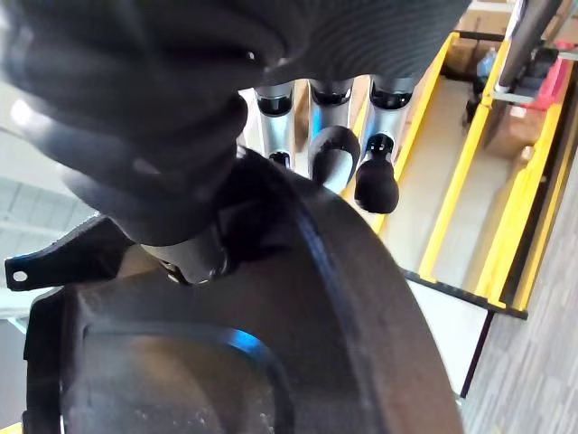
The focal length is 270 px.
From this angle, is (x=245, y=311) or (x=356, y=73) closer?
(x=356, y=73)

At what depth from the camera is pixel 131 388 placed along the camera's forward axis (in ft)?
0.409

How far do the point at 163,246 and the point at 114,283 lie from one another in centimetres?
8.3

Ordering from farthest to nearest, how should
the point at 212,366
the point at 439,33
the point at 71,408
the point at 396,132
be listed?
the point at 71,408
the point at 396,132
the point at 212,366
the point at 439,33

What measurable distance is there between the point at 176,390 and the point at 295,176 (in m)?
0.094

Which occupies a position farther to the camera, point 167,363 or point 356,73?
point 167,363

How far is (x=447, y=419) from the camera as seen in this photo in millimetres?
62

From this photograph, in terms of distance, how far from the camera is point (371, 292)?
0.070 m

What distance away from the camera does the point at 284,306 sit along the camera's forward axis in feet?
0.264

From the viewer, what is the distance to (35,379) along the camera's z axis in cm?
16.9

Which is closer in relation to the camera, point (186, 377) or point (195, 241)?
point (195, 241)

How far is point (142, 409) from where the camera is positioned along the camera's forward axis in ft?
0.395

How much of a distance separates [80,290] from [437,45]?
0.577 feet

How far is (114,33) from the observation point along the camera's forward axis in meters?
0.035

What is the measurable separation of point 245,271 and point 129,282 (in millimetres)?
74

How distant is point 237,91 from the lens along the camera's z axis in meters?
0.055

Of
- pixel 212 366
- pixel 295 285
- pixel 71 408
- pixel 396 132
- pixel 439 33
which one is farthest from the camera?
pixel 71 408

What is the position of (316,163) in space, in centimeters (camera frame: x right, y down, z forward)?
(1.5, -2.9, 12.5)

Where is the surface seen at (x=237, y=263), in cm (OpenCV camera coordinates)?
(-1.5, 1.2, 8.9)

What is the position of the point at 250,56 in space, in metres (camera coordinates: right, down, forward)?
(-0.006, -0.029, 0.047)

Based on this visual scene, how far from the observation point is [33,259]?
5.03 inches

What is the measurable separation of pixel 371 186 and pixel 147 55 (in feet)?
0.344
